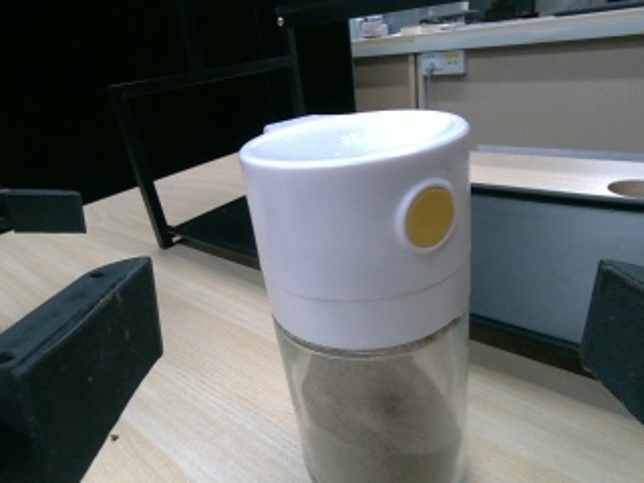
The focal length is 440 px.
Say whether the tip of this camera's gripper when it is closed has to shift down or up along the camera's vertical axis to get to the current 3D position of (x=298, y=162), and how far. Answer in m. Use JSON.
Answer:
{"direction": "up", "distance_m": 0.024}

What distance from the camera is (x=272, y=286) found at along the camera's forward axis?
0.119 meters

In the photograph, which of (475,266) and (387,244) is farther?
(475,266)

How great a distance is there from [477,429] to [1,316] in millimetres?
323

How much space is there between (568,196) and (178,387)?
317 millimetres

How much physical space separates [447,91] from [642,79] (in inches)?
23.16

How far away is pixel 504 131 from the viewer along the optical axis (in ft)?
5.024

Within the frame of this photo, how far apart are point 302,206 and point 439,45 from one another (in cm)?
161.4

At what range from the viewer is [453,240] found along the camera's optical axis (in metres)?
0.107

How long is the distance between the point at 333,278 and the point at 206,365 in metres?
0.159

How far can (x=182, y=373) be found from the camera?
0.234 m

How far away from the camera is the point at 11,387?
0.180ft

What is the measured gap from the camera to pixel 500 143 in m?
1.556

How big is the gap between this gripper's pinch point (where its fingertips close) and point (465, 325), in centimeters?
3.9

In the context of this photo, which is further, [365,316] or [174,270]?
[174,270]

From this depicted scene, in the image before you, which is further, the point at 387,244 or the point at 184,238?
the point at 184,238

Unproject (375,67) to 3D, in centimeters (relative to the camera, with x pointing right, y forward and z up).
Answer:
(20.9, 170.3, 68.0)

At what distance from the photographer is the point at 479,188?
0.383m

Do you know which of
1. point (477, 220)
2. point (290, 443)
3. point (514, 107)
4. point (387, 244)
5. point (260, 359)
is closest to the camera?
point (387, 244)

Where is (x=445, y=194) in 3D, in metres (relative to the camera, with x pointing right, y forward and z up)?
(0.028, 0.099, 0.011)

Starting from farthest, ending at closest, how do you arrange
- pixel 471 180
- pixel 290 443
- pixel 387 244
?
pixel 471 180, pixel 290 443, pixel 387 244

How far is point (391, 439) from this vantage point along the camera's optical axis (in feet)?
0.423

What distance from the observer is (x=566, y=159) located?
0.471m

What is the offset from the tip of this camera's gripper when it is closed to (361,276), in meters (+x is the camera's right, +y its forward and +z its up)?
(-0.001, -0.009, -0.002)

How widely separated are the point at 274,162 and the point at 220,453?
0.468 feet

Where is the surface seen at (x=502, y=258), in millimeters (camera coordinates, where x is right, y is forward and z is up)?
(117, 282, -11)

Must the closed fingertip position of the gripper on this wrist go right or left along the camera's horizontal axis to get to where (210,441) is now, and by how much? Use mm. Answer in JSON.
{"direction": "left", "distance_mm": 59}
